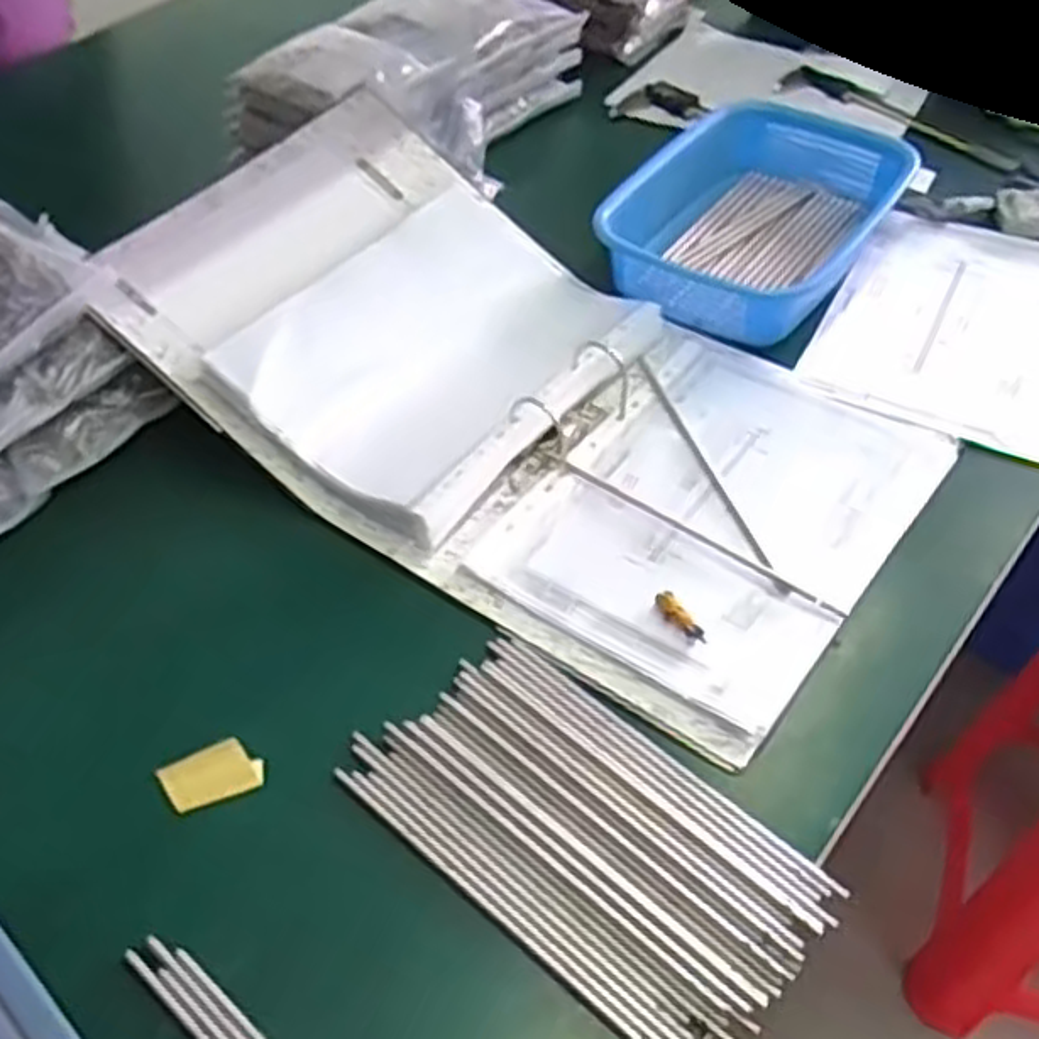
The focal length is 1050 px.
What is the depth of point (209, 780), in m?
0.62
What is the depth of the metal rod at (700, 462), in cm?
78.7
